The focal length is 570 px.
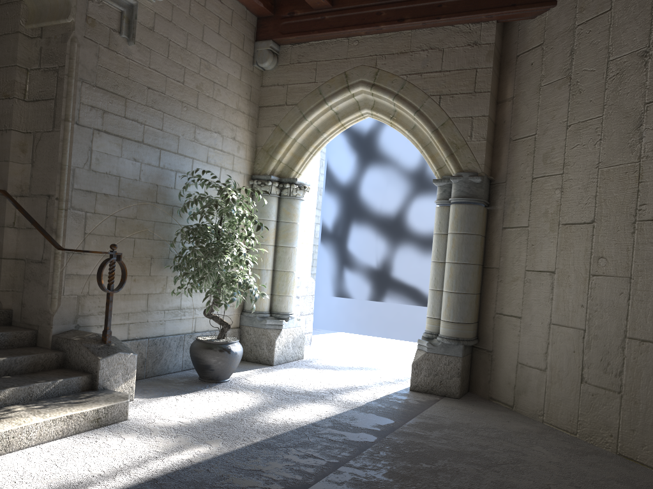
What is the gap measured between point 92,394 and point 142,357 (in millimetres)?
969

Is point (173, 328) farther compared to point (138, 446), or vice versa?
point (173, 328)

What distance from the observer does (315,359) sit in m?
5.59

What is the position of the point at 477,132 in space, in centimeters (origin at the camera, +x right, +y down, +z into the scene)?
(117, -87, 444)

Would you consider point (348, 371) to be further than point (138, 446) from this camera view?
Yes

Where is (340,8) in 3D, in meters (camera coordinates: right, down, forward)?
(0.12, -2.00, 4.90)

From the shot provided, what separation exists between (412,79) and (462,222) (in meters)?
1.27

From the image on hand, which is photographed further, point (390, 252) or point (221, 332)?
point (390, 252)

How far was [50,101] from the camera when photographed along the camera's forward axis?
11.8 ft

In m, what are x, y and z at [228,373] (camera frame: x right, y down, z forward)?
(-0.75, 0.98, 4.25)

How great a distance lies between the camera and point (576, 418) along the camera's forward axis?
3.53 meters

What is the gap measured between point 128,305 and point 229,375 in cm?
92

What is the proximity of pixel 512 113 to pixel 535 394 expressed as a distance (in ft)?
7.05

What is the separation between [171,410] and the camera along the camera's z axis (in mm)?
3396

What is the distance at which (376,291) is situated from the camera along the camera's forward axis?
22.0ft

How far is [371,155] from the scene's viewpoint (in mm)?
6850

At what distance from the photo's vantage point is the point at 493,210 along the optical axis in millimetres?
4578

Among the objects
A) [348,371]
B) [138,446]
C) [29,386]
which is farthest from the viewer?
[348,371]

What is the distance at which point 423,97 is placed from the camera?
15.3ft

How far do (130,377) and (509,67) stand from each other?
3.65 metres

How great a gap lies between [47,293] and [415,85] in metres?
3.17

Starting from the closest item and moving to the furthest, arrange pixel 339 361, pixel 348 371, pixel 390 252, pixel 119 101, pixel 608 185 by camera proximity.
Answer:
pixel 608 185
pixel 119 101
pixel 348 371
pixel 339 361
pixel 390 252

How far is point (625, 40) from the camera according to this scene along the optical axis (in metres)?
3.49
